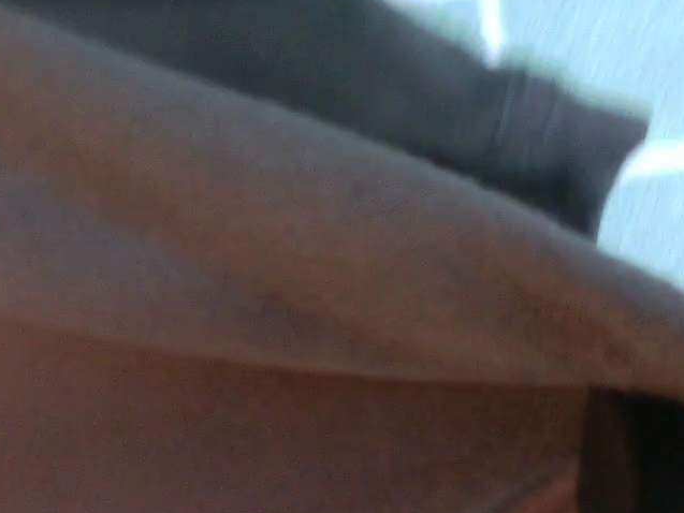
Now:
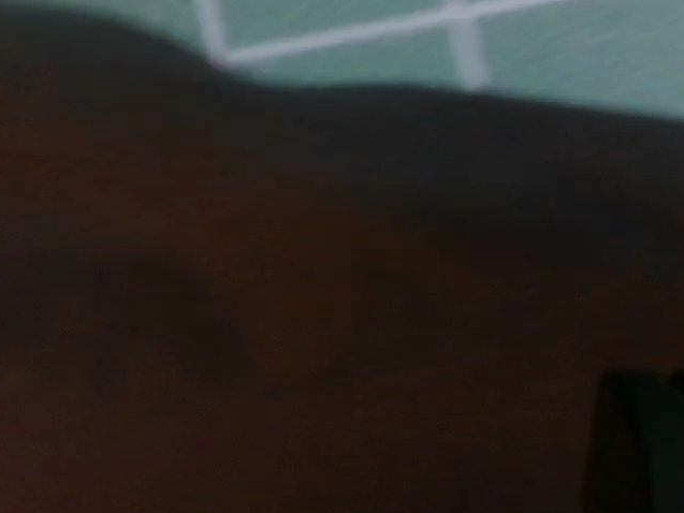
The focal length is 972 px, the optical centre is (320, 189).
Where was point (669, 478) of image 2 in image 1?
on the gripper
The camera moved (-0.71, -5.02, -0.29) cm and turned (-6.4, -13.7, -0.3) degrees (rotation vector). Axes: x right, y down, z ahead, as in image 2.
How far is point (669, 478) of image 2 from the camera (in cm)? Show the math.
In image 1: it moves with the camera, so can't triangulate
Depth by eye ≈ 8.6 cm
